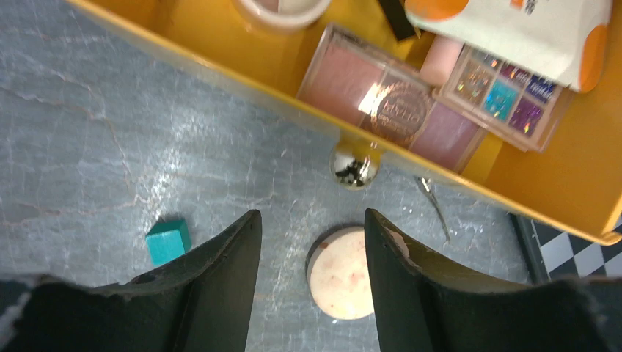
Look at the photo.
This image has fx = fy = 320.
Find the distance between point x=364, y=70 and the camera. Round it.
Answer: Depth: 6 in.
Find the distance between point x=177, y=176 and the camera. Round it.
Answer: Depth: 10 in.
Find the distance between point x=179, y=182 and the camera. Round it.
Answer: Depth: 10 in.
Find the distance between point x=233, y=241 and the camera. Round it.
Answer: Depth: 4 in.
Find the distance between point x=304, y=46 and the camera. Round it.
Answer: Depth: 6 in.
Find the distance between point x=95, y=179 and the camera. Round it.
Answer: Depth: 9 in.
